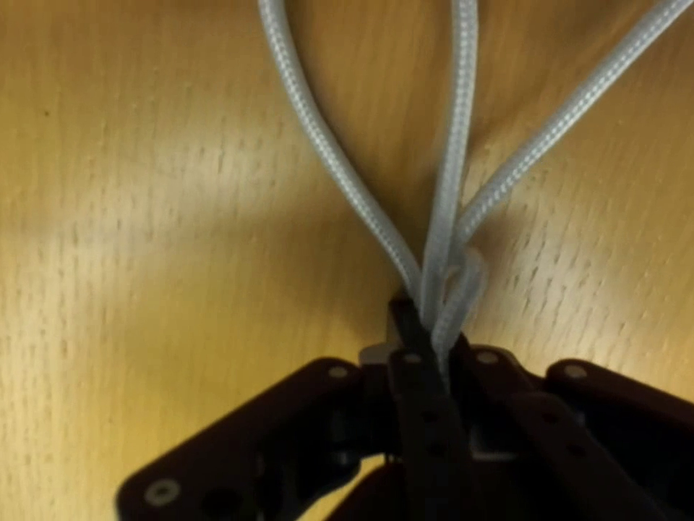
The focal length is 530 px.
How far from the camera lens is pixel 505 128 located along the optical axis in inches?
5.98

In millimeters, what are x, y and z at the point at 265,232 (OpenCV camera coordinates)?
(-25, -9, 162)

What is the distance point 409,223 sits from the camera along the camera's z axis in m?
0.162

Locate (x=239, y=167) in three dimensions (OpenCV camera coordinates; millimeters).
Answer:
(-32, -27, 155)

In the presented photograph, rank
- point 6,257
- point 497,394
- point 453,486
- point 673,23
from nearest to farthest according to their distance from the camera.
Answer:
point 453,486, point 497,394, point 673,23, point 6,257

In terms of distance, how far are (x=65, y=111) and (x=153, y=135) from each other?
0.083 ft

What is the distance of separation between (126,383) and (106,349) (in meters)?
0.014

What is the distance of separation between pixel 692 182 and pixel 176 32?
0.152 meters

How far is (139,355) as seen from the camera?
0.176 meters

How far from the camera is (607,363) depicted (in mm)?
178

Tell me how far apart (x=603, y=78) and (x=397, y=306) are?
0.269 feet

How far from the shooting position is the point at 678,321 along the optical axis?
174 mm

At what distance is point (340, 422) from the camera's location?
0.118 meters

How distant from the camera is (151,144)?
5.98 inches

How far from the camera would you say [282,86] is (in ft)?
0.483

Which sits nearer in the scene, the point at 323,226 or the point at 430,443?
the point at 430,443

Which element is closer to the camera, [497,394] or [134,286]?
[497,394]

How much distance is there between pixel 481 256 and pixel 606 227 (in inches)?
1.49

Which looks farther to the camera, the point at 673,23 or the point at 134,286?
the point at 134,286

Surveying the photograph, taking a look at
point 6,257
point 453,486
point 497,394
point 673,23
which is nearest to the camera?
point 453,486

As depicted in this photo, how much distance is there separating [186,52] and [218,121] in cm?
2.0

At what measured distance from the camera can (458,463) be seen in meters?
0.086

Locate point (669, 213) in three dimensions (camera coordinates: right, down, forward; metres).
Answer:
(0.095, -0.014, 0.161)
